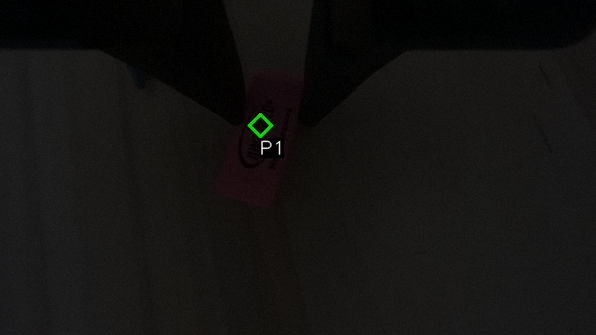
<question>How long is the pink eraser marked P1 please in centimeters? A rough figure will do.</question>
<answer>approximately 4 centimetres</answer>
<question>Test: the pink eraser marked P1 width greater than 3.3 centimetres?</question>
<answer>nope</answer>
